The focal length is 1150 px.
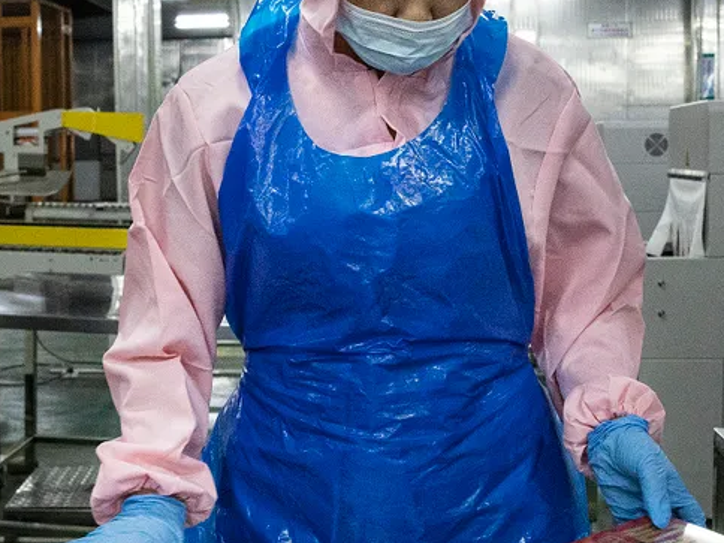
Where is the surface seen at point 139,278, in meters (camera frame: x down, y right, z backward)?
(0.01, -0.25, -1.29)

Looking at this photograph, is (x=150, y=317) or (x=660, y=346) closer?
(x=150, y=317)

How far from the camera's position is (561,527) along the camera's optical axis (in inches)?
55.5

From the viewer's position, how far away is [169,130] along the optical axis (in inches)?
53.0

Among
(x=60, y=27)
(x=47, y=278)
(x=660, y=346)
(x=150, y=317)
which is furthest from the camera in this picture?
(x=60, y=27)

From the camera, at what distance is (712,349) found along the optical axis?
381 cm

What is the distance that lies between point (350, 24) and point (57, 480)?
3209mm

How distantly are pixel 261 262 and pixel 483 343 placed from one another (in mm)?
282

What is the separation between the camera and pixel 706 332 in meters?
3.80

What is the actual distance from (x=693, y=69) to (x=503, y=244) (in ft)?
44.7

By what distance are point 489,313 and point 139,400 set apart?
1.39 feet

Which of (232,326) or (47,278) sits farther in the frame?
(47,278)

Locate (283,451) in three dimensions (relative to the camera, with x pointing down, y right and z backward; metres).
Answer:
(0.21, -0.09, -1.35)

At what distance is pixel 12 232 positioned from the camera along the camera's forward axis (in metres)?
6.25

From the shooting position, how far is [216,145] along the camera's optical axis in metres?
1.34

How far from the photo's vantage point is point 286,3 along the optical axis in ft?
4.85

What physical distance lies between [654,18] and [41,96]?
774 cm

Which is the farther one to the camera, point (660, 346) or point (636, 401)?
point (660, 346)

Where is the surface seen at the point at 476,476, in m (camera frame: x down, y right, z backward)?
(0.24, 0.13, -1.35)

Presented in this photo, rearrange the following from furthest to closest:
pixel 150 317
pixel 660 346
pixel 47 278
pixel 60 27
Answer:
pixel 60 27, pixel 47 278, pixel 660 346, pixel 150 317

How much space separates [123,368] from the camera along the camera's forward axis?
1.22 m

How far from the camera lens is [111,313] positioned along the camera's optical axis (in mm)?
3524

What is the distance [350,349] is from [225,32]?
1580cm
